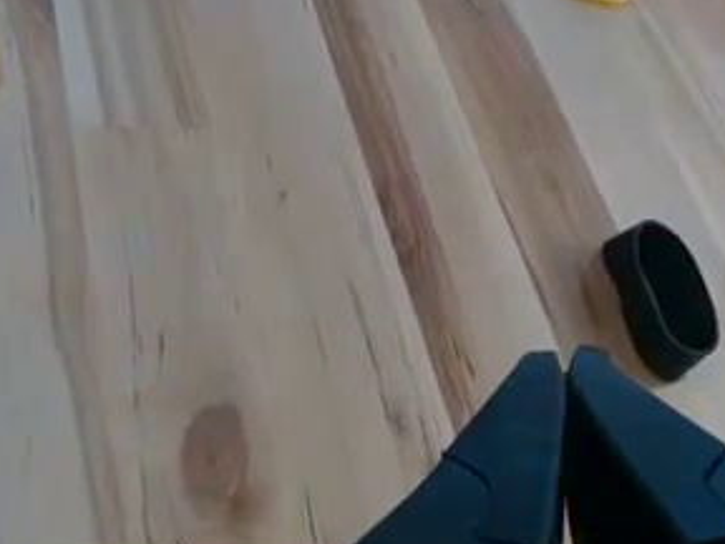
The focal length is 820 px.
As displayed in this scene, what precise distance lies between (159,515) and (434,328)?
0.09 meters

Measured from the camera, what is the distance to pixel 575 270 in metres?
0.28

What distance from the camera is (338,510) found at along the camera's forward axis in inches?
8.56

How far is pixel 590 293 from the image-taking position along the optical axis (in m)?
0.27

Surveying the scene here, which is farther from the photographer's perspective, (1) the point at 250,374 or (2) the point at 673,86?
(2) the point at 673,86

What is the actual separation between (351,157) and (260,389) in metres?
0.09

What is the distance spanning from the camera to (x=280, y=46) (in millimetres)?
294

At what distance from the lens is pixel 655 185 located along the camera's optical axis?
12.08 inches

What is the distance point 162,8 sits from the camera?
28.9cm

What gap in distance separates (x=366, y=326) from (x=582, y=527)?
0.16 metres

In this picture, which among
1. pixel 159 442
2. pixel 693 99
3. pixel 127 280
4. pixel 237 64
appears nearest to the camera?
pixel 159 442

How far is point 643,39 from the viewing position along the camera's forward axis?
352 mm

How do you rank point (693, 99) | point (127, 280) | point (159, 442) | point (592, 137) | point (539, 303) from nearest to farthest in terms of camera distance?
point (159, 442), point (127, 280), point (539, 303), point (592, 137), point (693, 99)

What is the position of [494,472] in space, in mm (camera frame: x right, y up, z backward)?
(11, -17, -69)

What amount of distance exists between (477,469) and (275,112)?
224 millimetres

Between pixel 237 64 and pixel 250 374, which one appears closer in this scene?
pixel 250 374

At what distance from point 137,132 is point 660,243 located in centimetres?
17.3

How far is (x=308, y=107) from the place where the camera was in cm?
28.4

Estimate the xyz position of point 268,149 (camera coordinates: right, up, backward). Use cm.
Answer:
(-2.9, 4.0, -27.0)

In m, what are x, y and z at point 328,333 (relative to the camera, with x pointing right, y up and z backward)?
(-0.009, -0.018, -0.242)

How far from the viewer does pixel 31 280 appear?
0.755 feet

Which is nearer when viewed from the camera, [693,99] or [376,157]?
[376,157]

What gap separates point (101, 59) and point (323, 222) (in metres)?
0.09
